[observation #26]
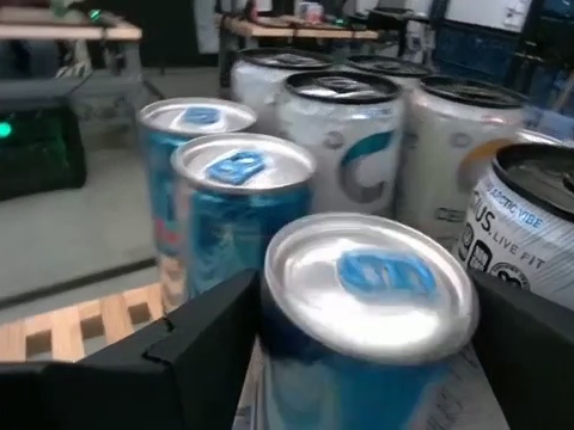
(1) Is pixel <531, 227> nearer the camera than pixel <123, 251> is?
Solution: Yes.
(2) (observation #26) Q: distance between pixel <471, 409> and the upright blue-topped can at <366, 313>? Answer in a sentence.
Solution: Pixel <471, 409> and the upright blue-topped can at <366, 313> are 6.7 centimeters apart.
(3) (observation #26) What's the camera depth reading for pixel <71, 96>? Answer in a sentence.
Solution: Pixel <71, 96> appears at a camera distance of 236.4 centimeters.
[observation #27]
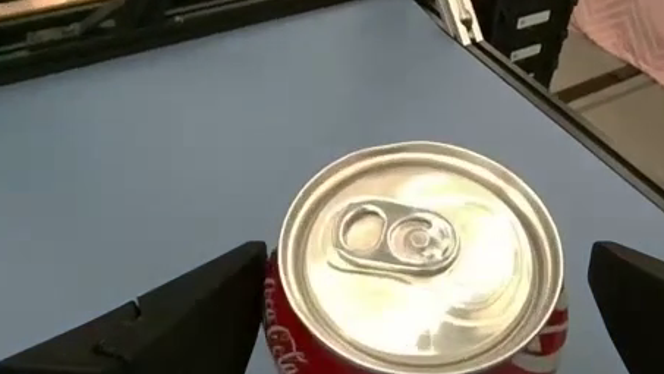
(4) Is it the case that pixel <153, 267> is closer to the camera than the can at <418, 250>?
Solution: No.
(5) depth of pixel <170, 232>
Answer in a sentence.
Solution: The distance from the camera to pixel <170, 232> is 28.5 centimeters.
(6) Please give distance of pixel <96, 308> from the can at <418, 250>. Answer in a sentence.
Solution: Measured point to point, pixel <96, 308> and the can at <418, 250> are 21.4 centimeters apart.
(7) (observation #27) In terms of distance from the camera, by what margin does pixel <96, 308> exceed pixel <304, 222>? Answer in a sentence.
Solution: The distance from the camera to pixel <96, 308> exceeds that to pixel <304, 222> by 15.4 centimeters.
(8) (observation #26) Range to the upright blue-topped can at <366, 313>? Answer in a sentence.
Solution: The z-distance from the camera to the upright blue-topped can at <366, 313> is 8.6 centimeters.
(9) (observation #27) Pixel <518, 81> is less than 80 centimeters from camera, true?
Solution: Yes.
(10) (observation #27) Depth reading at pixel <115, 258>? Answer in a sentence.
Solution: The camera is separated from pixel <115, 258> by 27.2 centimeters.
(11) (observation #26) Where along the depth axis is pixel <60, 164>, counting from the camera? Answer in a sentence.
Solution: In camera coordinates, pixel <60, 164> has a depth of 229.6 centimeters.
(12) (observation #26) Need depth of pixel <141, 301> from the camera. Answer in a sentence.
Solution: In camera coordinates, pixel <141, 301> has a depth of 26.6 centimeters.
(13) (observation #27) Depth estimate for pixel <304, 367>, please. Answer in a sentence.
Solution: The image puts pixel <304, 367> at a depth of 8.9 centimeters.
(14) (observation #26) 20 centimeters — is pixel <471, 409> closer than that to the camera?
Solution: Yes.
